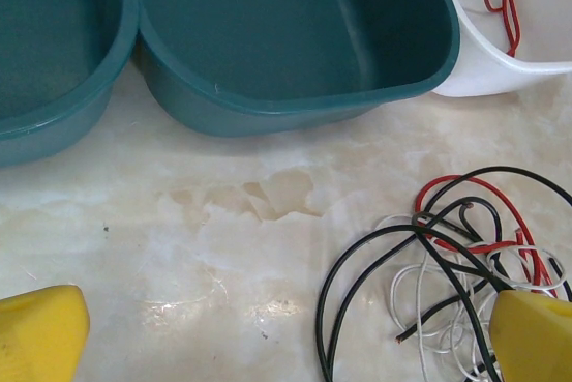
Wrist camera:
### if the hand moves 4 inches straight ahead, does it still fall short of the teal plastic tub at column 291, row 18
Yep

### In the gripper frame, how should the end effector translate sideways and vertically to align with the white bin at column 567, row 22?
Move 21.6 centimeters to the right and 3.1 centimeters up.

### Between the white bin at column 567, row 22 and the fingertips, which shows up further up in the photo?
The white bin at column 567, row 22 is further up in the photo.

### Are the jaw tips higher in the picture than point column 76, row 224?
Nope.

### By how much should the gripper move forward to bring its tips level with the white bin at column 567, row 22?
26.1 centimeters along the approach axis.

